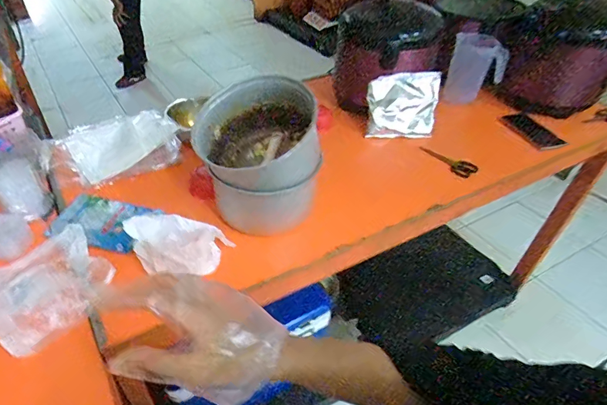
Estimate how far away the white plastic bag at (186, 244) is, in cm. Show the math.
Edges: (133, 243), (234, 246)
Actual size ~ 19.5 cm
Size in pixels = sqrt((234 - 133)**2 + (246 - 243)**2) = 101 px
Focal length ~ 410 px
Distance from the camera = focal length * actual size / size in pixels = 410 * 19.5 / 101 = 79.2 cm
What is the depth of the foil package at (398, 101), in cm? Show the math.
Edges: (366, 99), (438, 99)
Actual size ~ 19.0 cm
Size in pixels = 438 - 366 = 72 px
Distance from the camera = focal length * actual size / size in pixels = 410 * 19.0 / 72 = 108.2 cm
